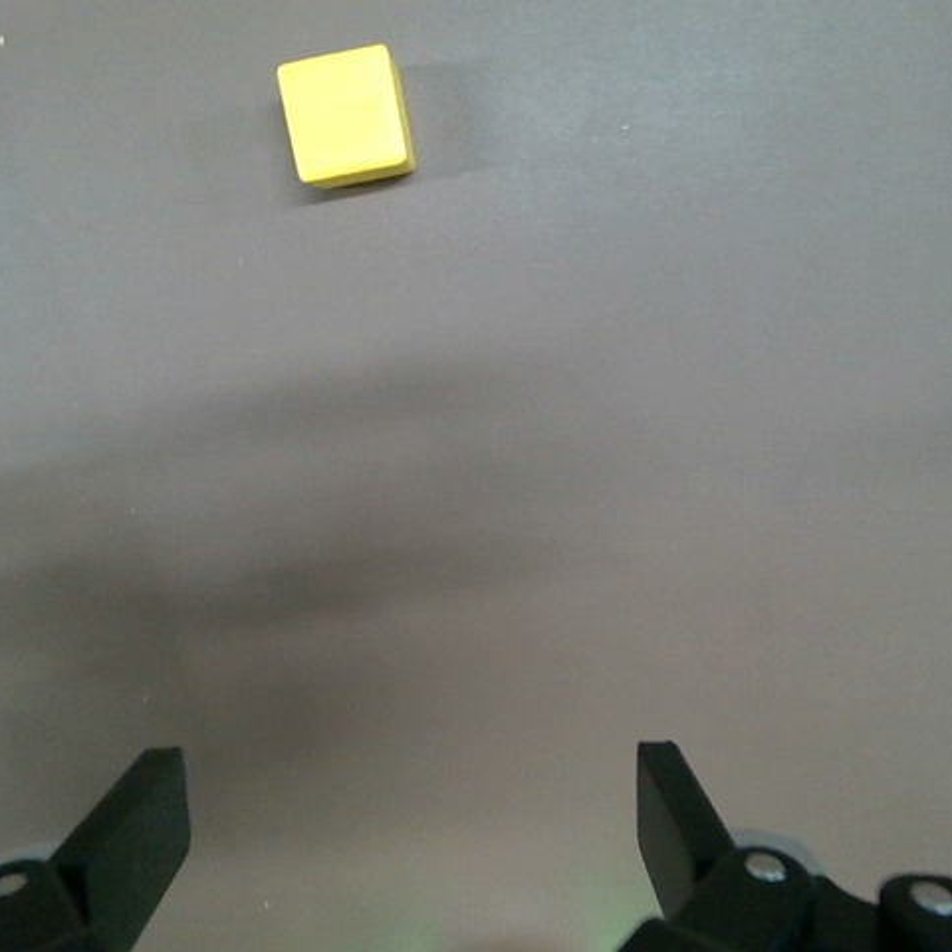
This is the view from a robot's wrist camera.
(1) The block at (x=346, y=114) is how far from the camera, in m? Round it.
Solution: 0.34
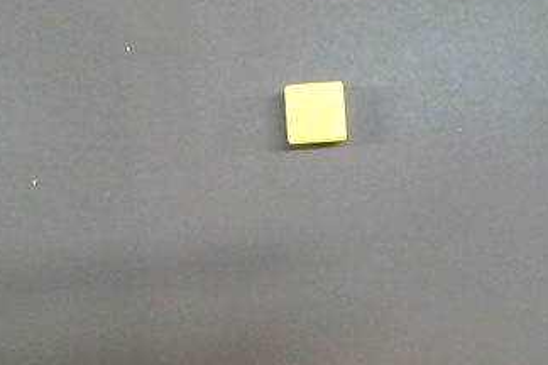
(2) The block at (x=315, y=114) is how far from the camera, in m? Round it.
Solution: 0.56
